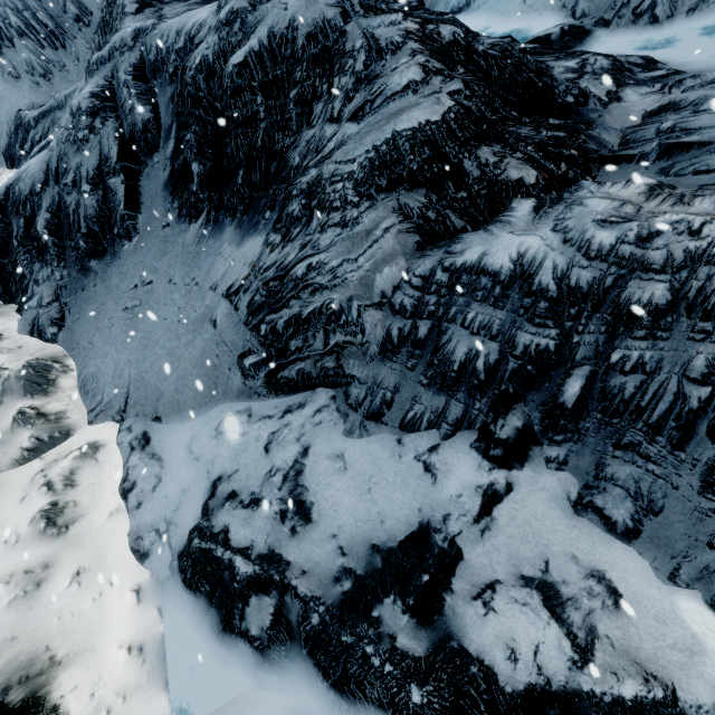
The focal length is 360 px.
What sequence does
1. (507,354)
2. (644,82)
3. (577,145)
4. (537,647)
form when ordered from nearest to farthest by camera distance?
(537,647)
(507,354)
(577,145)
(644,82)

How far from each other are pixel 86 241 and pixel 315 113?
5291 millimetres

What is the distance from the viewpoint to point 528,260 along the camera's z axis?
10.3ft

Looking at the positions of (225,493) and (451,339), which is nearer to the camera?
(451,339)

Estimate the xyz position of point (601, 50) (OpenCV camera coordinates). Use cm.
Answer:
(442, -556, 648)

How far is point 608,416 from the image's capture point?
2.89 metres

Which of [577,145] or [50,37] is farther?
[50,37]

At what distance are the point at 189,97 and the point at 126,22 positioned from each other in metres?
6.16

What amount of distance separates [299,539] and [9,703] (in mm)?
2890

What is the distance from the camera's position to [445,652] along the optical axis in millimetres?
2498

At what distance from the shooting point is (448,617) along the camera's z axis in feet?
8.68

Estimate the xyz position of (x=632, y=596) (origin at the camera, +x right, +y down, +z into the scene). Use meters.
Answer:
(2.01, 1.74, 2.62)

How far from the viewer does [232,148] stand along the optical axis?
5691mm

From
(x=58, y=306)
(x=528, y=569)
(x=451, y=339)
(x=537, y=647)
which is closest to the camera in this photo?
(x=537, y=647)

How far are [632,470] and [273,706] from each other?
3691mm

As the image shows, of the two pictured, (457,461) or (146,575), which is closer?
(457,461)

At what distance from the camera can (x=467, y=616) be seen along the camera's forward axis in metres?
2.65

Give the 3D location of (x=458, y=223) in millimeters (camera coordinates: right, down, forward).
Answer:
(1147, -1514, 4055)

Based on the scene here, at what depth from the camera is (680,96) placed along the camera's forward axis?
4219 mm

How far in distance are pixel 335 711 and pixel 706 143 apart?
630 cm

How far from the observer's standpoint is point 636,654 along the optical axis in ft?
7.94

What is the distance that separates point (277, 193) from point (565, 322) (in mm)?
4073

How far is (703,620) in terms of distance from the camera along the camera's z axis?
2430 millimetres
